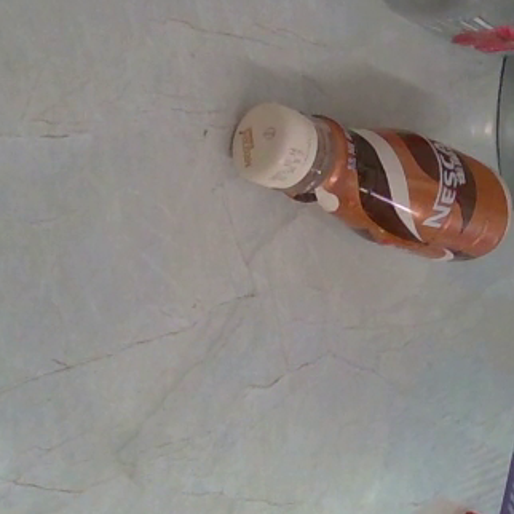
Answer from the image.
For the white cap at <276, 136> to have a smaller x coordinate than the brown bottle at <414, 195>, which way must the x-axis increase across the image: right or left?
right
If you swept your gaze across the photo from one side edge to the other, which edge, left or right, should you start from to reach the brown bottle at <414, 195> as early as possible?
right
